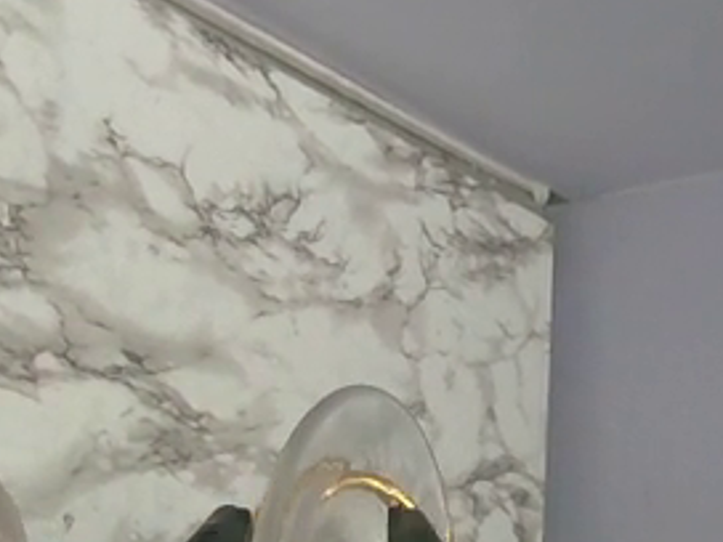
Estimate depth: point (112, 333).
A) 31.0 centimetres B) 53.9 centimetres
B)
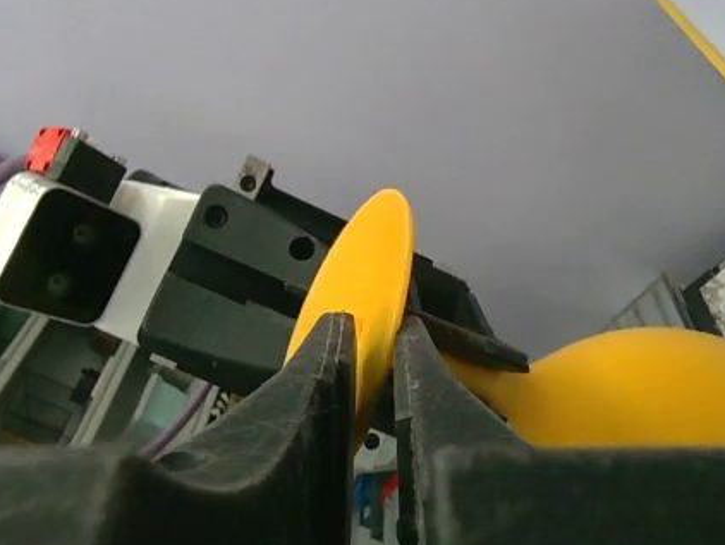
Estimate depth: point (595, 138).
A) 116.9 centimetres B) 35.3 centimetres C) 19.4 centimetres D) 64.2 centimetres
D)
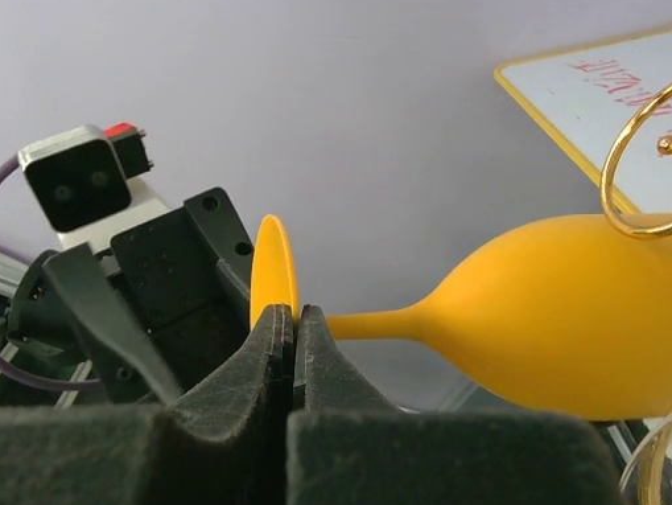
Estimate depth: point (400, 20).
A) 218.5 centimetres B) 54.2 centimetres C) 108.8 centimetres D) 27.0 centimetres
B)
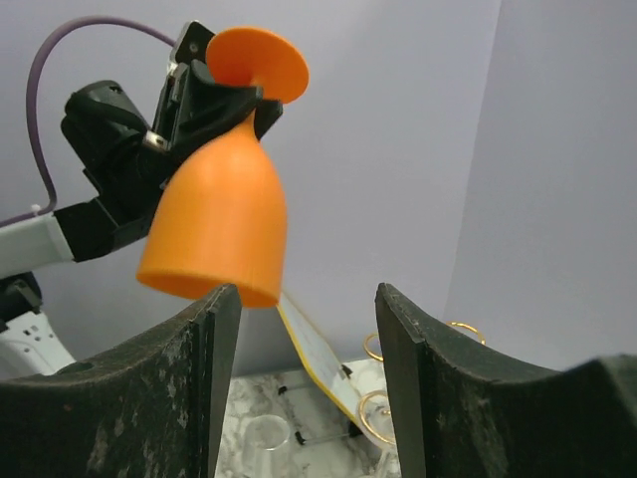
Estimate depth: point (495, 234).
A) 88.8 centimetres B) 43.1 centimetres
A)
